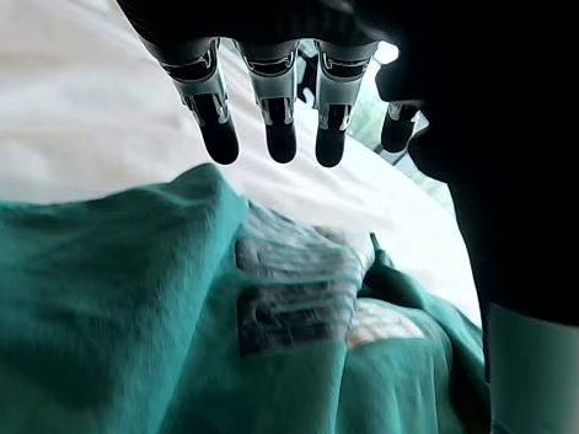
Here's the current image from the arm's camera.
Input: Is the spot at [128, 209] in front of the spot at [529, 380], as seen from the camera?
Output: Nope
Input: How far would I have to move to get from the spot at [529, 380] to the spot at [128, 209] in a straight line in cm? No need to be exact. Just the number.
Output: 17
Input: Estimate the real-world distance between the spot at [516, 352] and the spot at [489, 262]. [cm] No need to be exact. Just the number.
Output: 2
